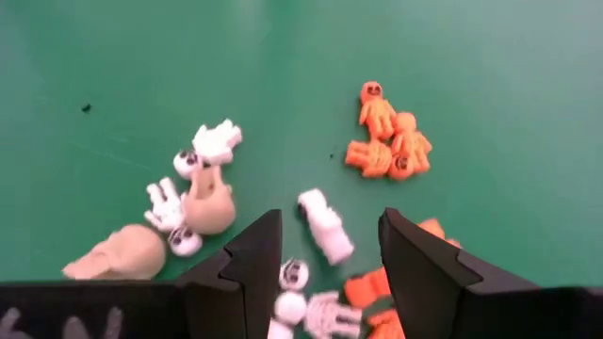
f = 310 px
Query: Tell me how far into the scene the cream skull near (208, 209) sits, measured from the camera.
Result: About 125 mm.
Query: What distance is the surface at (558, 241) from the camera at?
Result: About 181 mm.
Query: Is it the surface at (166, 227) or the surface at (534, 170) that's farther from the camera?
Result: The surface at (534, 170).
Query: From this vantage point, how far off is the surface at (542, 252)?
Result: About 176 mm.
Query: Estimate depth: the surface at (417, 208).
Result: About 173 mm.
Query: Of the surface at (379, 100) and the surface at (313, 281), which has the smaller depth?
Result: The surface at (313, 281).
